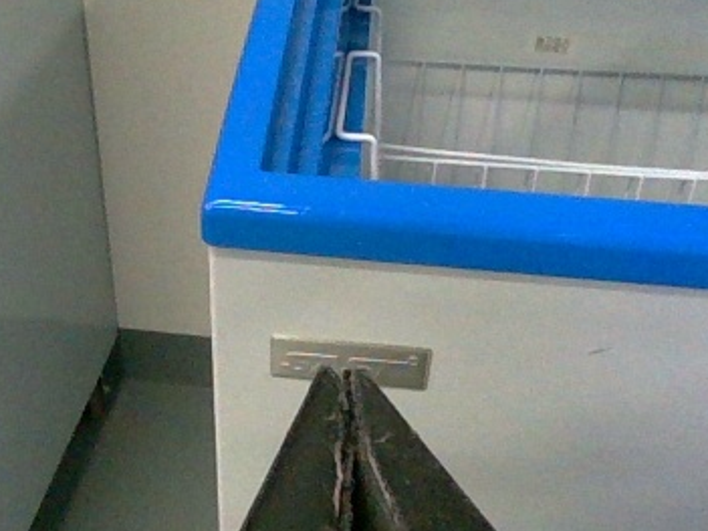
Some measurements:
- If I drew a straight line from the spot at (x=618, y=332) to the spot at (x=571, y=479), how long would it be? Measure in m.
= 0.093
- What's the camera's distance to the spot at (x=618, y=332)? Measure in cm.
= 35.8
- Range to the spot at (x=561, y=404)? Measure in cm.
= 38.4
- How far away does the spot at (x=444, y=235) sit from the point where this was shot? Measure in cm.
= 32.9
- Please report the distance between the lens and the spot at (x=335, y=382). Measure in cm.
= 9.5
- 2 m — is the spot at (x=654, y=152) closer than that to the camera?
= Yes.
